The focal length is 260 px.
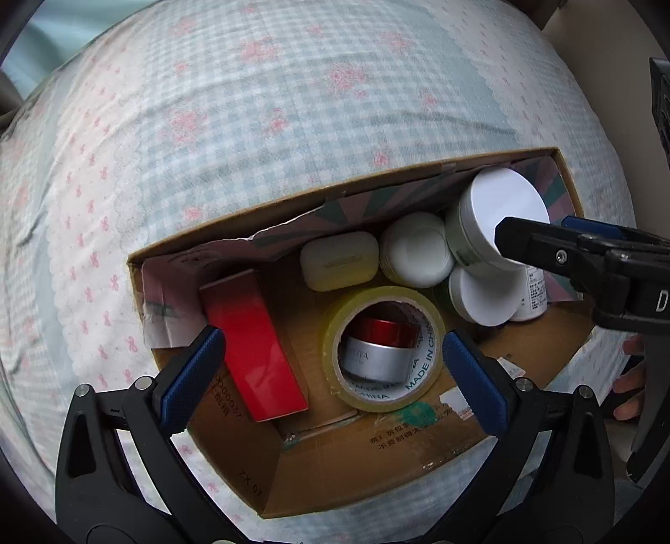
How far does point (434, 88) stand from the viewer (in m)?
0.232

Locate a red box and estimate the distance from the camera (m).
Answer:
[256,347], 0.154 m

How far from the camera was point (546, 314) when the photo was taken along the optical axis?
18.9 cm

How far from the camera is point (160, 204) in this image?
0.190m

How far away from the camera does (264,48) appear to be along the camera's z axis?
212 millimetres

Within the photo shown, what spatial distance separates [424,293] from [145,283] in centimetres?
19.8

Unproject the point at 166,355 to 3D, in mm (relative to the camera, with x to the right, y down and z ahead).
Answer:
(-84, 50, 102)

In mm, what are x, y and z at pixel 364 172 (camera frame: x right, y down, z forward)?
(26, -73, 215)

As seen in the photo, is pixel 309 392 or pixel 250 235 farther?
pixel 309 392

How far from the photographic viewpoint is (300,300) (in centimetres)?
19.8

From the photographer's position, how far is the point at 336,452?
0.146 m

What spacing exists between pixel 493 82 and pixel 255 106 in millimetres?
320

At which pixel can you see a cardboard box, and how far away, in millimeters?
(377, 473), 116 millimeters

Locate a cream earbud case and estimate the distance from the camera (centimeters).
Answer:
[337, 262], 18.7 centimeters

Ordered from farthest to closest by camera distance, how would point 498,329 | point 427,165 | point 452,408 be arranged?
point 498,329 → point 452,408 → point 427,165

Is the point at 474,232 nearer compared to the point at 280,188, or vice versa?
the point at 474,232

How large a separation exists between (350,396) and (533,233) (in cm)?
14.9

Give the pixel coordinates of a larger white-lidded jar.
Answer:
(498, 218)

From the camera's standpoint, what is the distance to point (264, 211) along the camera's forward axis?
0.360 ft

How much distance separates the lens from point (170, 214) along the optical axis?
191 mm

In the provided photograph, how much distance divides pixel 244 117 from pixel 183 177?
0.079m

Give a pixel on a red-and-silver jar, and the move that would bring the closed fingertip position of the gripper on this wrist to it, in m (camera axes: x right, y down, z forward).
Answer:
(379,350), offset (0.029, 0.026, 0.029)
